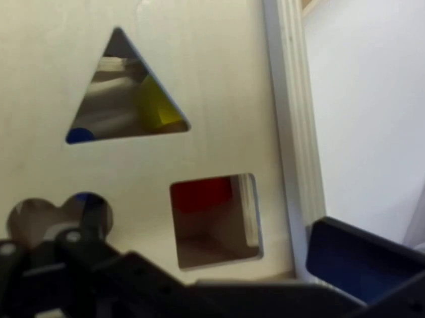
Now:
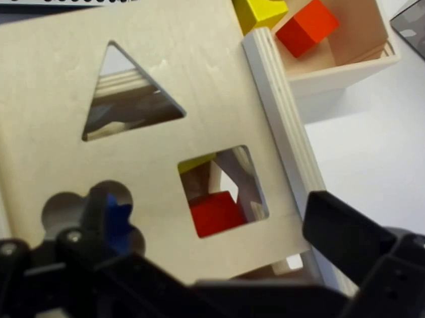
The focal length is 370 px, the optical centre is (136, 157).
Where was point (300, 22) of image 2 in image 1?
out of view
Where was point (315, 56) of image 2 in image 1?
out of view
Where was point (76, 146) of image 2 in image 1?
moved
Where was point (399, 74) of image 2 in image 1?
out of view
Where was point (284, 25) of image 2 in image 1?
out of view
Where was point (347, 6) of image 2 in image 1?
out of view
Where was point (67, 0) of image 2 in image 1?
out of view
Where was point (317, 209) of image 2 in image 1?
on the gripper
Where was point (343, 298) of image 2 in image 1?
on the gripper
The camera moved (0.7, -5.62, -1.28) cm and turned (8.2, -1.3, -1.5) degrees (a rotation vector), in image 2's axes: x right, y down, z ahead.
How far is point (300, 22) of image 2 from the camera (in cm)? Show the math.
Match in image 1: out of view, so can't triangulate
Depth by eye ≈ 30.4 cm
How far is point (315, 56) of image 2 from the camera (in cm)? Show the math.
Match in image 1: out of view, so can't triangulate
Depth by eye ≈ 32.7 cm
